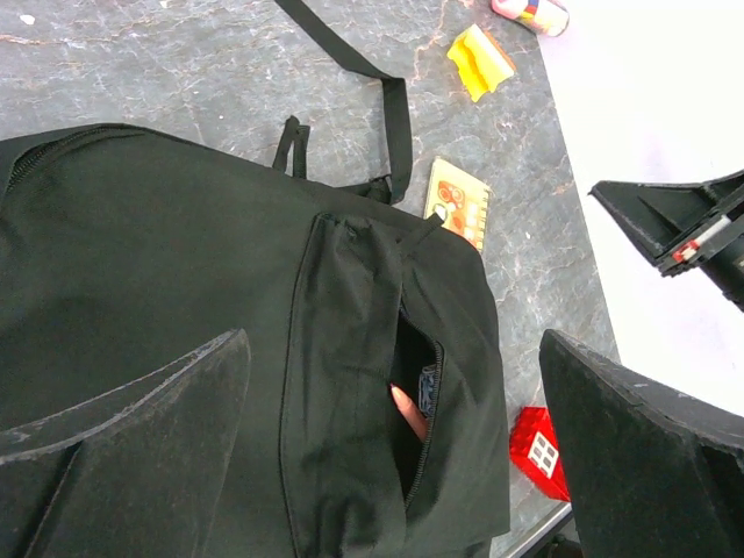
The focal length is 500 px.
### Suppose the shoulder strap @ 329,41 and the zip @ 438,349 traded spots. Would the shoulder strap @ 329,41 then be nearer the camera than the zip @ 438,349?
yes

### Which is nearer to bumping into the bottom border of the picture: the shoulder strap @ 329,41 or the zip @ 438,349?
the zip

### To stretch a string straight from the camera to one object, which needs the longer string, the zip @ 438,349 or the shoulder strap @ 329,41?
the shoulder strap

